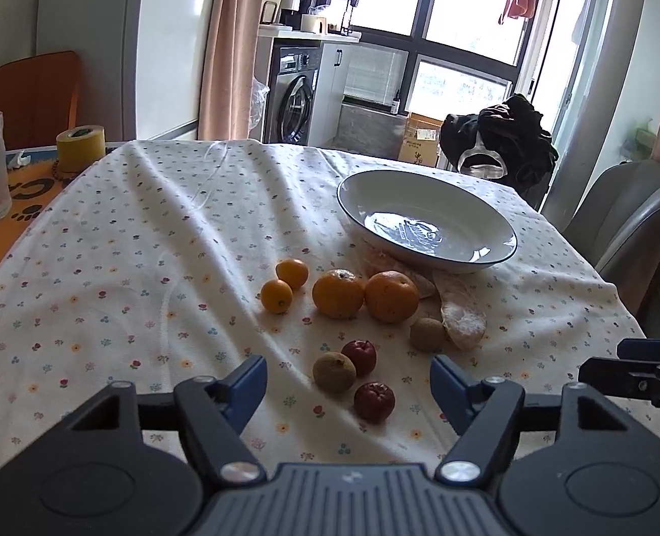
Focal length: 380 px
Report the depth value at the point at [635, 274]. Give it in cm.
100.2cm
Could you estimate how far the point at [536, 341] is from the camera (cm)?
30.1cm
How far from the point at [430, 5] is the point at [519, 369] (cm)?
286.4cm
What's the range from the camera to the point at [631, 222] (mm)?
788mm
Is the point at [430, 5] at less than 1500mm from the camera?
no
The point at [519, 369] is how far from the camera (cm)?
27.3cm
